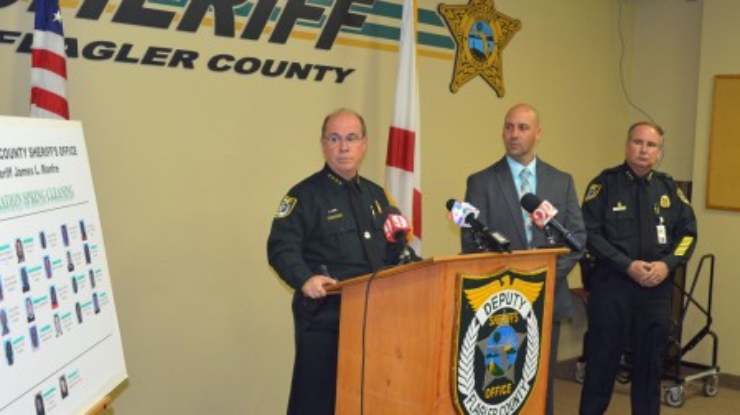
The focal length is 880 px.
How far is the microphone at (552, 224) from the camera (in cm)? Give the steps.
Edges: (523, 194), (580, 252)
Real size across the view ≈ 28.7 cm
Size in pixels = √((580 − 523)² + (252 − 194)²) = 81 px
Distance from the camera = focal length × real size ÷ size in pixels = 880 × 28.7 ÷ 81 = 311.8 cm
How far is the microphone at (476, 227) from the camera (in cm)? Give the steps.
Edges: (448, 199), (502, 252)
Real size across the view ≈ 24.0 cm
Size in pixels = √((502 − 448)² + (252 − 199)²) = 76 px
Distance from the camera = focal length × real size ÷ size in pixels = 880 × 24.0 ÷ 76 = 277.9 cm
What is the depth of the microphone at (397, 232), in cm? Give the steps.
Edges: (392, 206), (402, 262)
Real size across the view ≈ 18.8 cm
Size in pixels = √((402 − 392)² + (262 − 206)²) = 57 px
Distance from the camera = focal length × real size ÷ size in pixels = 880 × 18.8 ÷ 57 = 290.2 cm
